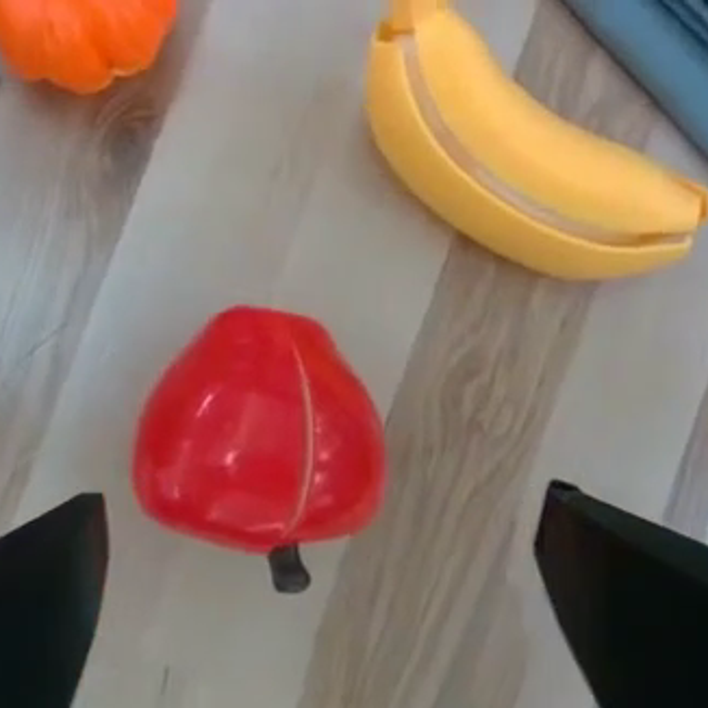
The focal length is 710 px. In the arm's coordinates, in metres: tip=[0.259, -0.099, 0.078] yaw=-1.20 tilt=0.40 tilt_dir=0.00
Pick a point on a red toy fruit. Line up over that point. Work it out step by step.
Red toy fruit: at (261, 435)
Going straight down, the gripper lands at: (277, 496)
Gap right in the picture ≈ -0.003 m
Gap up in the picture ≈ 0.013 m
Picture right, in the arm's axes = (cos(yaw), sin(yaw)) = (cos(-1.20), sin(-1.20)) = (0.362, -0.932)
Picture up, in the arm's axes = (-sin(yaw), cos(yaw)) = (0.932, 0.362)
Move = gap right · picture right + gap up · picture up = -0.003 · (0.362, -0.932) + 0.013 · (0.932, 0.362) = (0.011, 0.008) m
Goal = tip + move = (0.259, -0.099) + (0.011, 0.008) = (0.270, -0.091) m
Length of the move = √(0.011² + 0.008²) = 0.014 m
Already lined up (within 0.02 m)? 0.014 < 0.02, so yes
